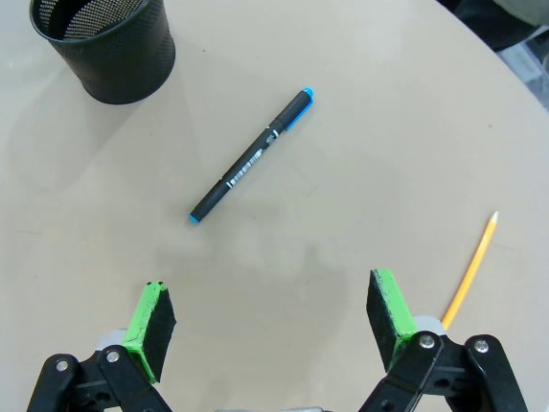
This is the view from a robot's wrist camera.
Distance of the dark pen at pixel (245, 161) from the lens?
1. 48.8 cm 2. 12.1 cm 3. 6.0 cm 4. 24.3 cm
4.

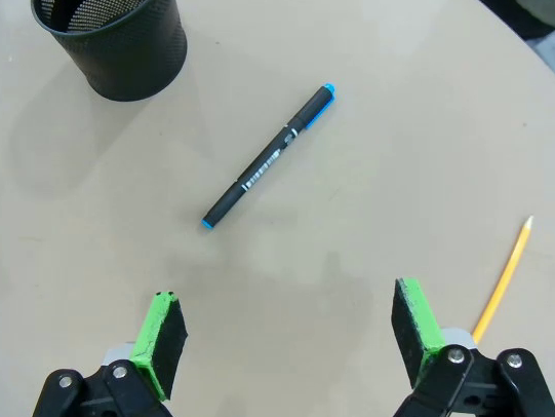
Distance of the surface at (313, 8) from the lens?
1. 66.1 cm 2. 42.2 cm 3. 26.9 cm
3.

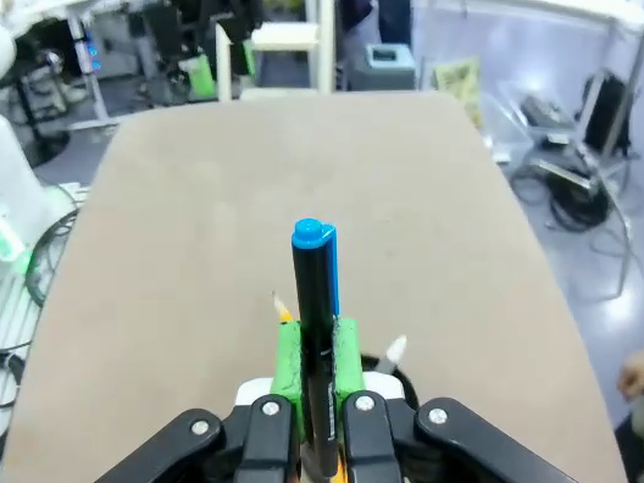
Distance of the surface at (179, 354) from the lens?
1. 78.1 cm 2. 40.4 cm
2.

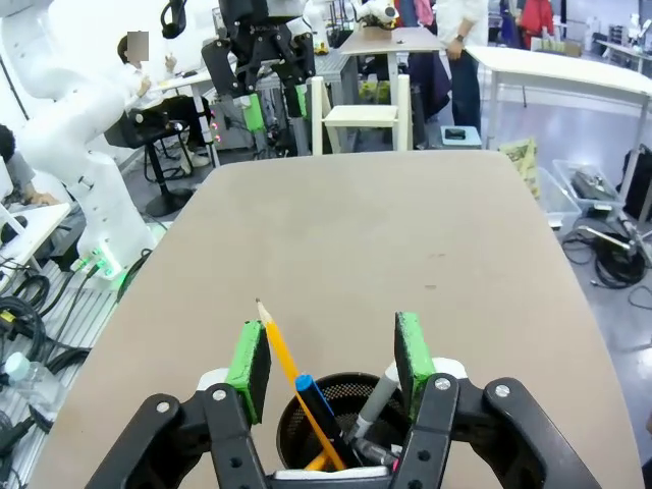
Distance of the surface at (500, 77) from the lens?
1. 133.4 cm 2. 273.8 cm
1.

